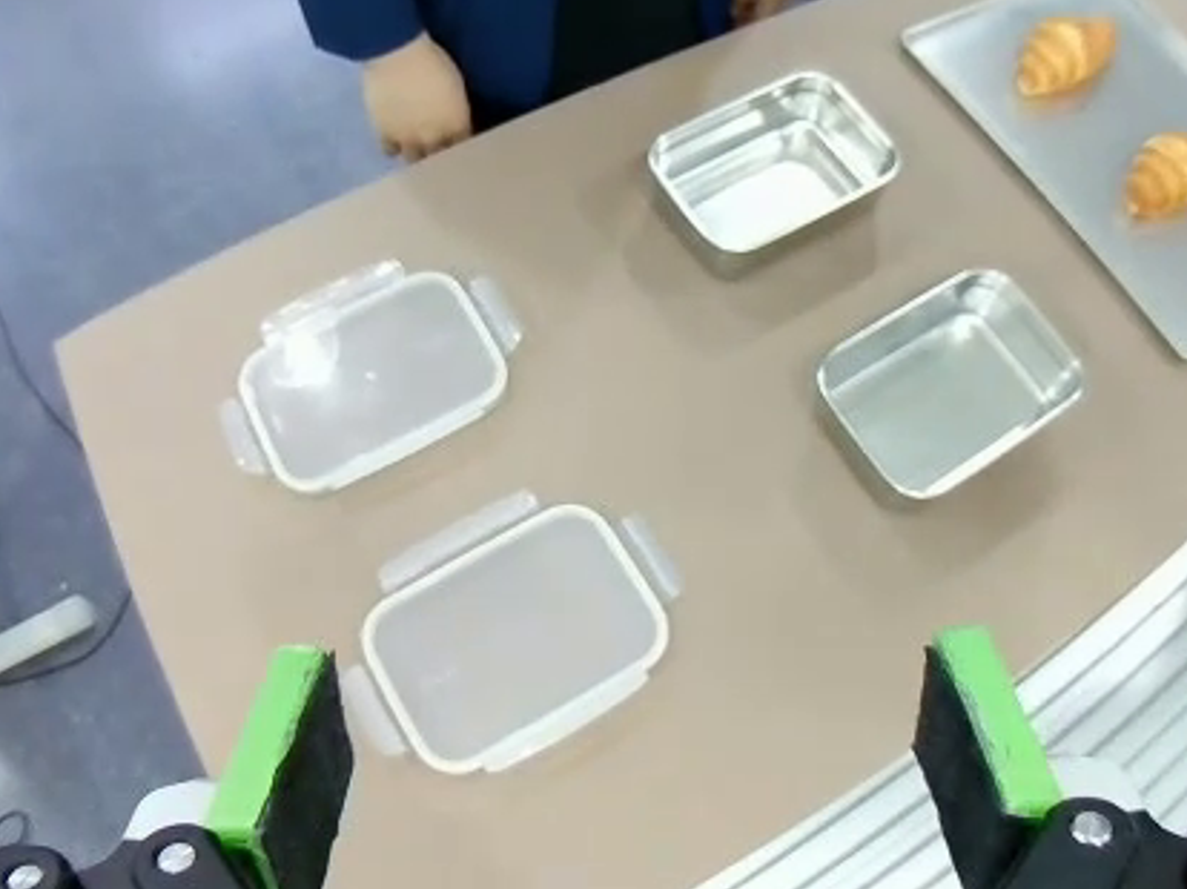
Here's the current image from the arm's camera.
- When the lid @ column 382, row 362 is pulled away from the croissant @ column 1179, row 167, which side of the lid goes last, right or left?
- Right.
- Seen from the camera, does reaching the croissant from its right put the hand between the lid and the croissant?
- No.
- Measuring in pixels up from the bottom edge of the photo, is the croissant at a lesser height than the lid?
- No.
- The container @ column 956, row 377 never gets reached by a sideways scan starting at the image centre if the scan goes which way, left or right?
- Left.
